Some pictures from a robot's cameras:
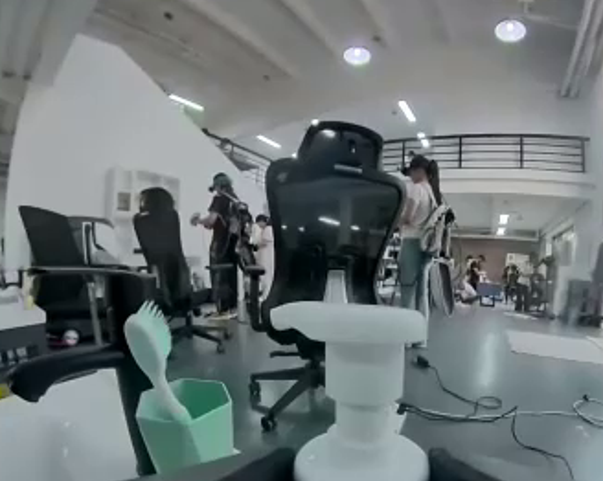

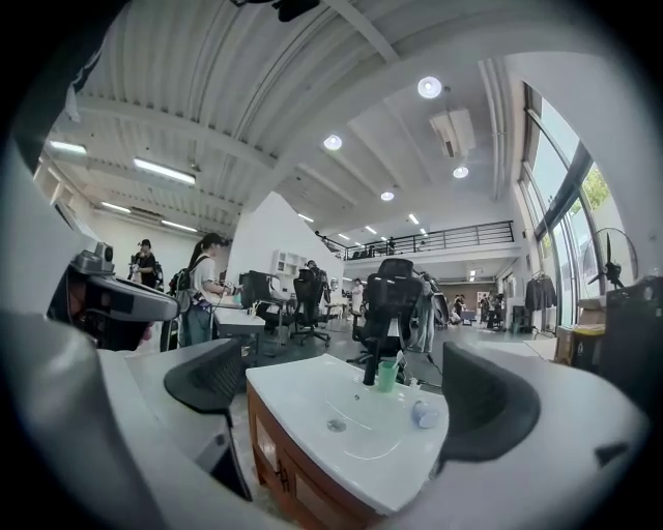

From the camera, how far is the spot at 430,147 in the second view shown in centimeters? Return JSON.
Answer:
{"estimate_cm": 403}
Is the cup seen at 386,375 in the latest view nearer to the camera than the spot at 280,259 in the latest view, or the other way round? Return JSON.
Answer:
{"estimate": "cup seen at 386,375 in the latest view"}
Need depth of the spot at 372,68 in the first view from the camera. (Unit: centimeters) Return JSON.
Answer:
{"estimate_cm": 639}
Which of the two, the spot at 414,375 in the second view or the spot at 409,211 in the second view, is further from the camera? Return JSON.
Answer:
{"estimate": "spot at 409,211 in the second view"}
